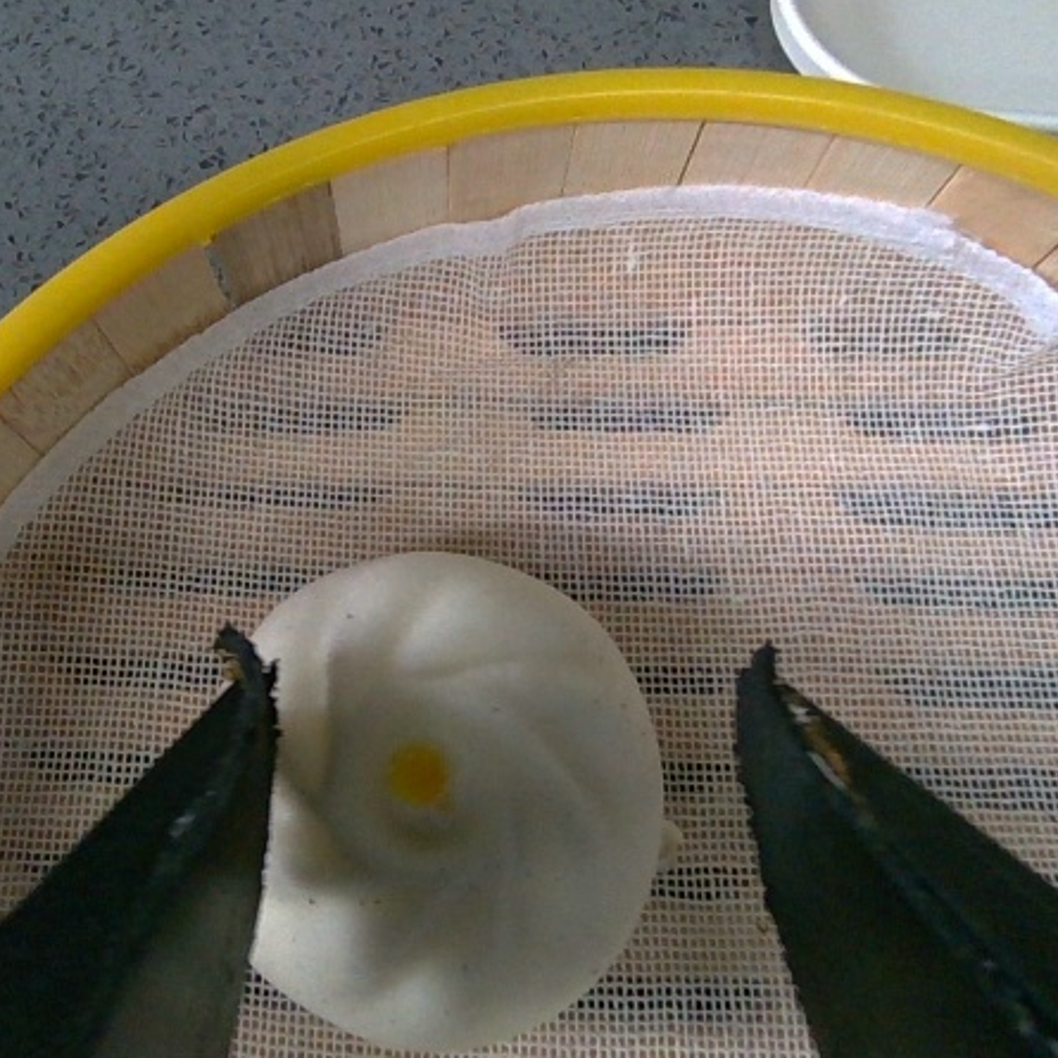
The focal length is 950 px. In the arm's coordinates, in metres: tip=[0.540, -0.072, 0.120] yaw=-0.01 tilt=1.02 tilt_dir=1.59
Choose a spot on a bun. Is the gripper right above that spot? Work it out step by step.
Bun: at (448, 797)
Spot straight below the gripper: (492, 704)
Error right in the image: about -0.005 m
Error up in the image: about -0.010 m
Image right, in the arm's axes = (cos(yaw), sin(yaw)) = (cos(-0.01), sin(-0.01)) = (1.000, -0.010)
Image up, in the arm's axes = (-sin(yaw), cos(yaw)) = (0.010, 1.000)
Move = error right * image right + error up * image up = -0.005 * (1.000, -0.010) + (-0.010) * (0.010, 1.000) = (-0.005, -0.010) m
New position = tip + move = (0.540, -0.072) + (-0.005, -0.010) = (0.535, -0.082) m
Length of the move = sqrt((-0.005)^2 + (-0.010)^2) = 0.011 m
Lined up (within 0.02 m)? 0.011 < 0.02, so yes
